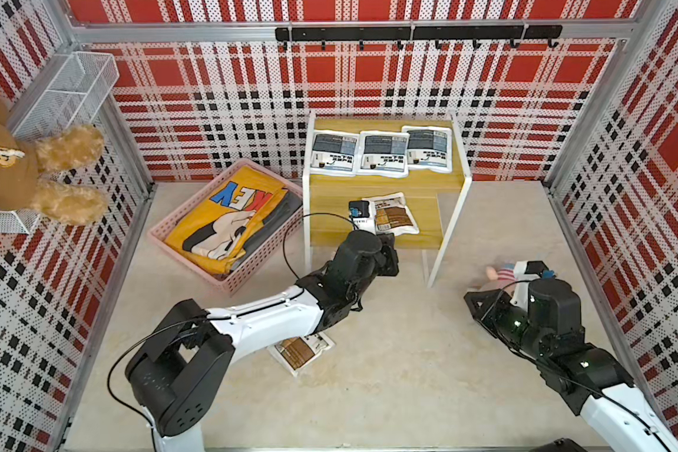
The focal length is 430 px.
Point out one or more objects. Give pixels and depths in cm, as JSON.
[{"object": "white wire basket", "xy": [72, 92], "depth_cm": 78.9}, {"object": "pink plastic basket", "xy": [158, 237], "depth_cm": 103.4}, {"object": "yellow printed cloth", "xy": [213, 235], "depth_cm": 103.2}]
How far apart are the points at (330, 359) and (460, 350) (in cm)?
28.2
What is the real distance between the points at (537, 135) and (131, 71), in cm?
104.4
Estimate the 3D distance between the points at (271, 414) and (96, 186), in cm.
67.9
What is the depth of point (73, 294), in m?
0.94
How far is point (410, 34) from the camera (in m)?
0.91
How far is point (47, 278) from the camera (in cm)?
85.7
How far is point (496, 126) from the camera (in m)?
1.16
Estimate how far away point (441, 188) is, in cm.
77.4
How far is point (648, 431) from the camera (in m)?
0.49
